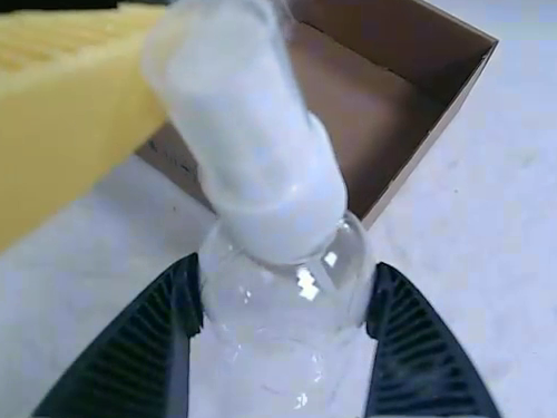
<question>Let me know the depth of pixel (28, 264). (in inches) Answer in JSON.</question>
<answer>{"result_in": 9.6}</answer>
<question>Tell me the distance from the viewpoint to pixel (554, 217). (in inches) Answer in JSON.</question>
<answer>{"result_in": 11.5}</answer>
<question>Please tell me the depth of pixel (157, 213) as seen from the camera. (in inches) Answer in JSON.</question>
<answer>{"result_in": 10.5}</answer>
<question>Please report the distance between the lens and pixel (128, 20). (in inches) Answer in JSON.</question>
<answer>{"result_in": 2.9}</answer>
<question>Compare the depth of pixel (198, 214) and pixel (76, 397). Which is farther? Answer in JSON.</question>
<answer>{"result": "pixel (198, 214)"}</answer>
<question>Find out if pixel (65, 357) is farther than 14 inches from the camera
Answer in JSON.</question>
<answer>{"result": false}</answer>
